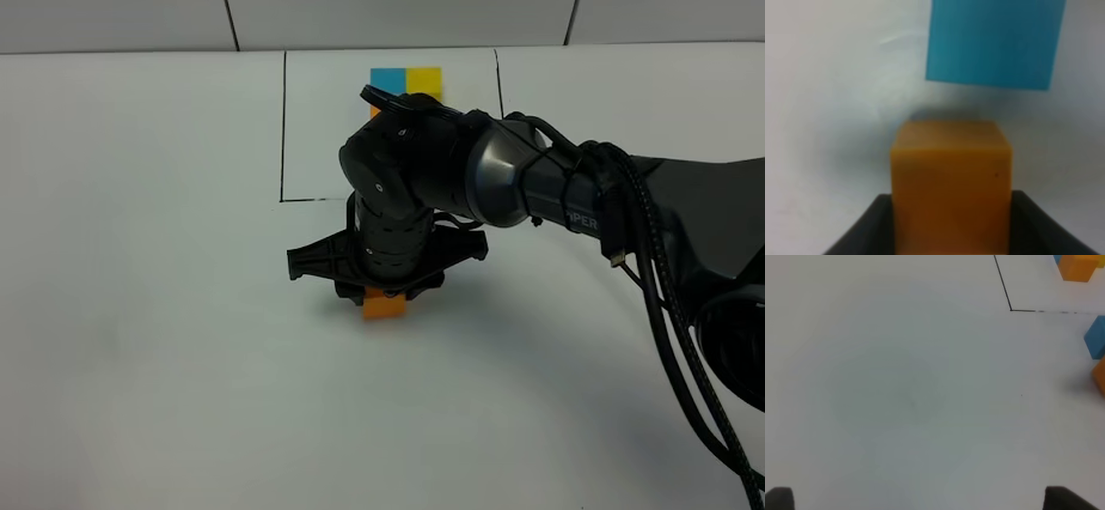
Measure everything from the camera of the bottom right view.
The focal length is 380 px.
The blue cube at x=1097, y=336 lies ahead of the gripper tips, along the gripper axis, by 37 centimeters.
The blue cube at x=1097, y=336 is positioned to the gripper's right.
